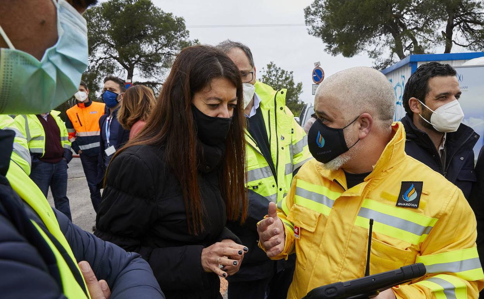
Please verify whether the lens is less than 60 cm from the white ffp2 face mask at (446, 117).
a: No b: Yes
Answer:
a: No
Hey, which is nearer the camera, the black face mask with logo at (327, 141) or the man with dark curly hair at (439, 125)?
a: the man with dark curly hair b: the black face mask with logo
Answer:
b: the black face mask with logo
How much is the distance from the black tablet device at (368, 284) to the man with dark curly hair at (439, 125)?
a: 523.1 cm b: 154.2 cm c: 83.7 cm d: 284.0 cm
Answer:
c: 83.7 cm
